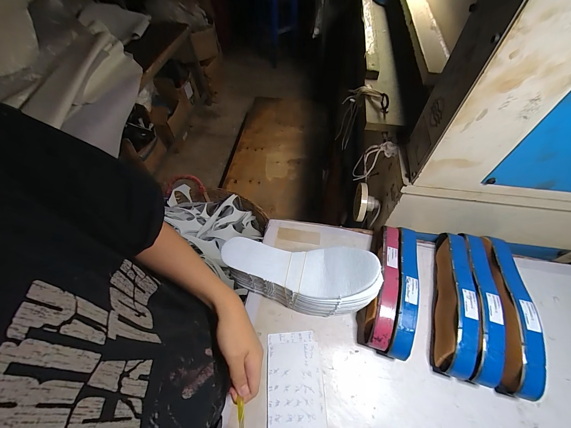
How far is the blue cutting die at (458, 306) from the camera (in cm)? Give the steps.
Opposite edges: (459, 236), (453, 377)
True size ~ 27.1 cm
Size in pixels = sqrt((459 - 453)**2 + (377 - 236)**2) = 141 px
Focal length ~ 250 px
Depth = focal length * true size / size in pixels = 250 * 27.1 / 141 = 48.0 cm
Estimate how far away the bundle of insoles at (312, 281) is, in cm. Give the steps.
Opposite edges: (222, 260), (382, 276)
True size ~ 29.7 cm
Size in pixels = sqrt((382 - 222)**2 + (276 - 260)**2) = 161 px
Depth = focal length * true size / size in pixels = 250 * 29.7 / 161 = 46.1 cm
